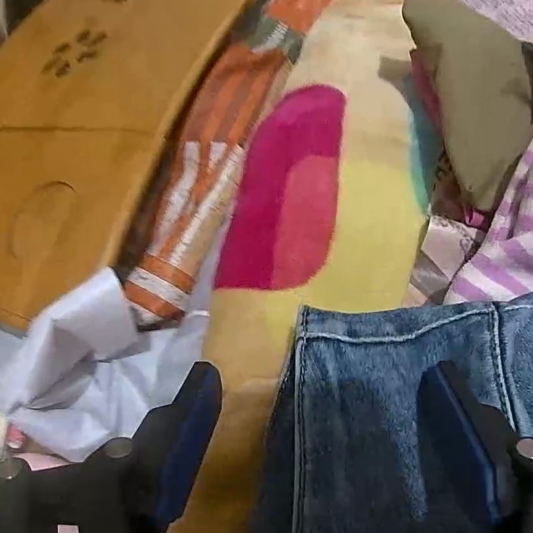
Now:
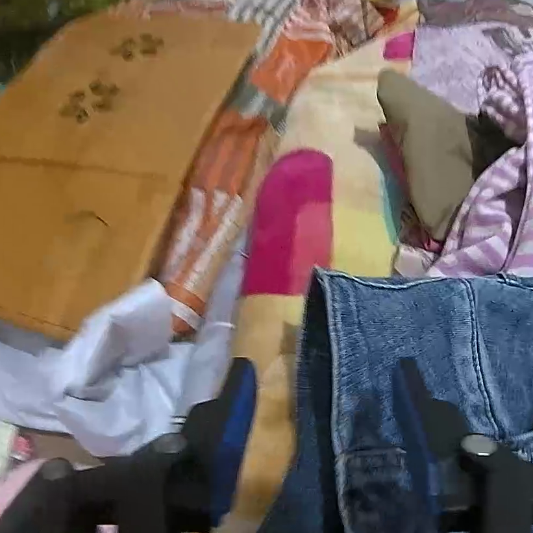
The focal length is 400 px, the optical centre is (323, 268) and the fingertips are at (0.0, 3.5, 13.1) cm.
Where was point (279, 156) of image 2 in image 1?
[283, 95]
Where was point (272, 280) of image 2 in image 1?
[249, 264]
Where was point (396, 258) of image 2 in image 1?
[424, 234]
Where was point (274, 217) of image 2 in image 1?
[262, 177]
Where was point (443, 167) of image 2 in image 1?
[492, 110]
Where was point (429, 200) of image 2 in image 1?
[472, 154]
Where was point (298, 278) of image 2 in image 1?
[284, 266]
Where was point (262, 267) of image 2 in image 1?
[239, 246]
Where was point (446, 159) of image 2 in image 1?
[496, 99]
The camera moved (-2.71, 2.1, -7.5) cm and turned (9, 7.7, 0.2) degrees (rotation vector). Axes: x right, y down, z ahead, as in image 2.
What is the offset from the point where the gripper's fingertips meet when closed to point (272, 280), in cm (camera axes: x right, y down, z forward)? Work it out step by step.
In image 1: (249, 264)
Lens distortion: small
Without the rotation = (249, 264) rotated by (-9, -7.7, -0.2) degrees = (190, 329)
Disparity in x = 190 - 272 = -82 px
Pixels from centre = 190 - 323 = -133 px
Depth = (focal length · move right - pixels from centre · move ahead) / disparity = (400 · (-2.71) - (-133) · (-7.5)) / (-82) = (-1084 - 997.5) / (-82) = -2081.5 / (-82) = 25.4 cm
Right of the camera = (x - centre x) · depth / focal length = (272 - 323) · 25.4 / 400 = -3.2 cm
Down from the camera = (y - centre y) · depth / focal length = (280 - 268) · 25.4 / 400 = 0.8 cm
From the fingertips = (right, down, depth) - fingertips = (-3.2, 0.8, 25.4) - (0.0, 3.5, 13.1) = (-3.2, -2.7, 12.3) cm
Would closing now pinch that exact spot? no
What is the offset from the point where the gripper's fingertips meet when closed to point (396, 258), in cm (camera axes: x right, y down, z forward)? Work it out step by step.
In image 1: (424, 234)
Lens distortion: small
Without the rotation = (424, 234) rotated by (-9, -7.7, -0.2) degrees = (368, 297)
Disparity in y = 297 - 258 = 39 px
Pixels from centre = 297 - 268 = 29 px
Depth = (focal length · move down - pixels from centre · move ahead) / disparity = (400 · 2.1 - 29 · (-7.5)) / 39 = (840 - (-217.5)) / 39 = 1057.5 / 39 = 27.1 cm
Right of the camera = (x - centre x) · depth / focal length = (396 - 323) · 27.1 / 400 = 4.9 cm
Down from the camera = (y - centre y) · depth / focal length = (258 - 268) · 27.1 / 400 = -0.7 cm
From the fingertips = (right, down, depth) - fingertips = (4.9, -0.7, 27.1) - (0.0, 3.5, 13.1) = (4.9, -4.2, 14.0) cm
Would closing now pinch that exact spot? no
